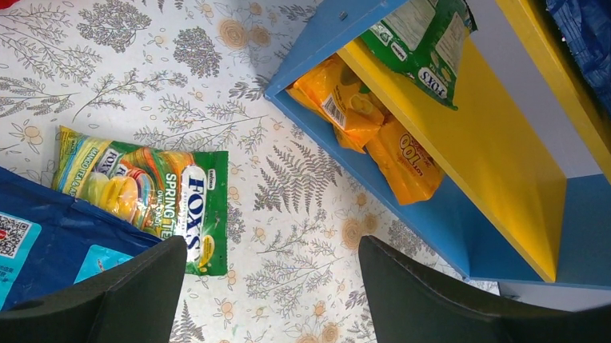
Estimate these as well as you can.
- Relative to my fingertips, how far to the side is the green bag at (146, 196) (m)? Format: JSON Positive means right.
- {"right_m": -0.123}
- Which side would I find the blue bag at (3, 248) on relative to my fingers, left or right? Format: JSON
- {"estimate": "left"}
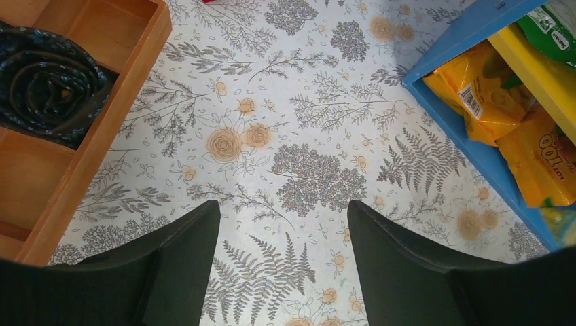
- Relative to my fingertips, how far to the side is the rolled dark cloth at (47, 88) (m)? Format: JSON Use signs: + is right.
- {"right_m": -0.224}
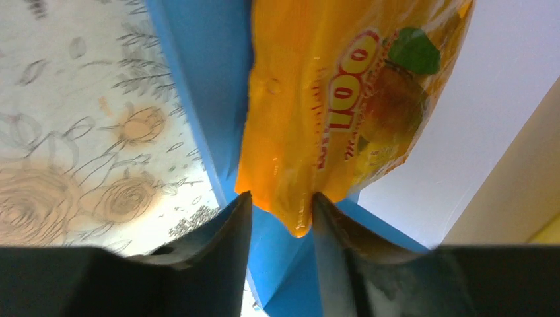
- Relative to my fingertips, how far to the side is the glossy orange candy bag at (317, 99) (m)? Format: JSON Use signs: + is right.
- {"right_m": 0.015}
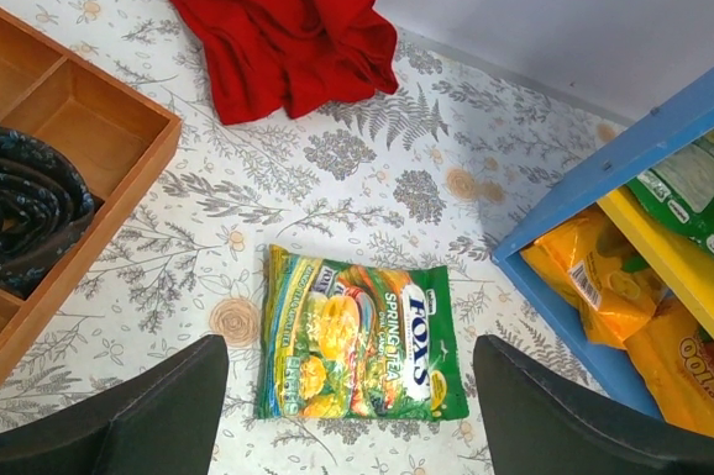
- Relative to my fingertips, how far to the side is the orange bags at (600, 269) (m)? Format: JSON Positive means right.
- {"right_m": 0.229}
